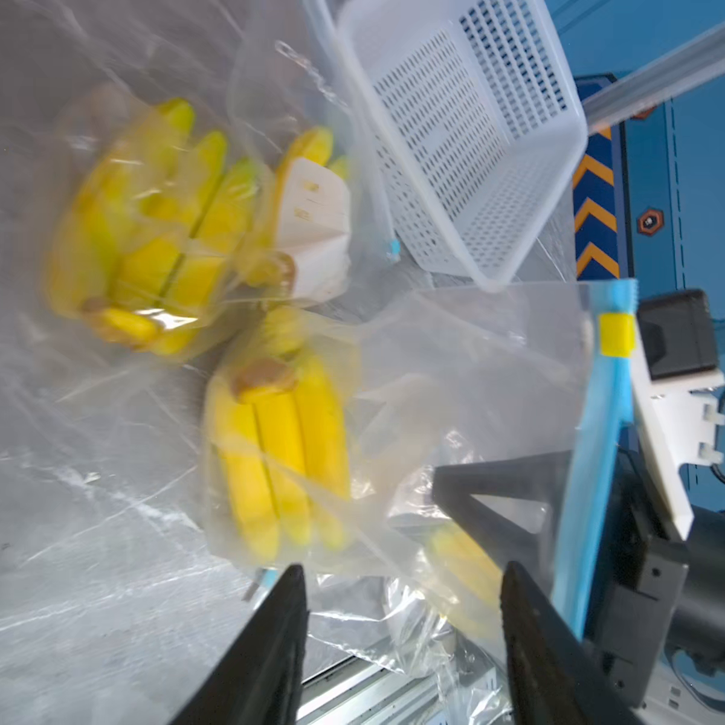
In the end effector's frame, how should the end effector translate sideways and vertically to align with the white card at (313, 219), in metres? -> left 0.059 and up 0.045
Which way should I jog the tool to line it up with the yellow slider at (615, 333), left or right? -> right
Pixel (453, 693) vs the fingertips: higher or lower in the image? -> lower
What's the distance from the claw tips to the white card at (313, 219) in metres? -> 0.213
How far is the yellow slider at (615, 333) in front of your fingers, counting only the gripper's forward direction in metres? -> 0.063
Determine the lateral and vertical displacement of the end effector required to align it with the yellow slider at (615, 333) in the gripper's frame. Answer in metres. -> right 0.070 and up 0.032
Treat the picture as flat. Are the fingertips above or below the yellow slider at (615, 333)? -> below
